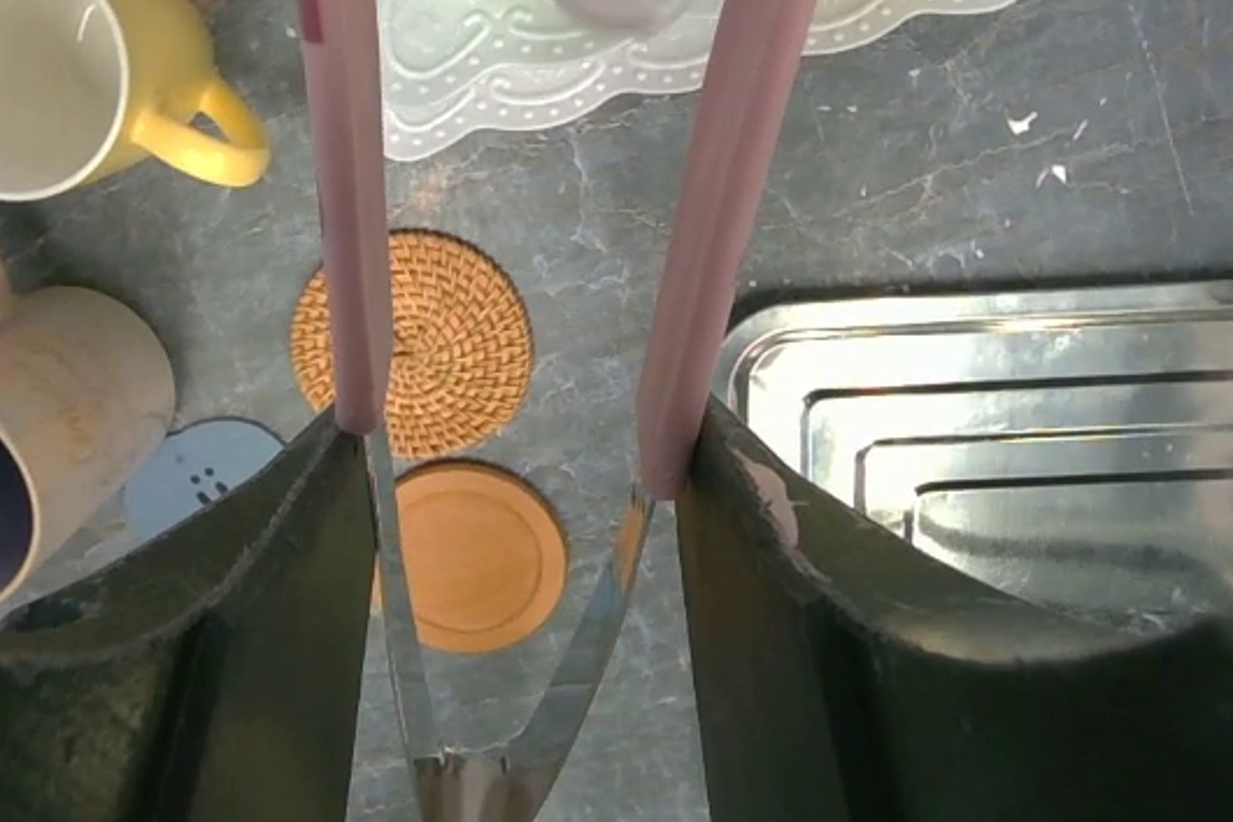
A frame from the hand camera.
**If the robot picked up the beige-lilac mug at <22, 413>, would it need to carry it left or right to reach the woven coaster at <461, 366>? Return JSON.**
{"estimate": "right"}

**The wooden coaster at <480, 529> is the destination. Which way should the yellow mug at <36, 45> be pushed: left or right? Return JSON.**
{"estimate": "right"}

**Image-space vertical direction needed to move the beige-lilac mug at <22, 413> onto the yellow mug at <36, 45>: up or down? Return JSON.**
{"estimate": "up"}

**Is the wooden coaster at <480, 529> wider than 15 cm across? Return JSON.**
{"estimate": false}

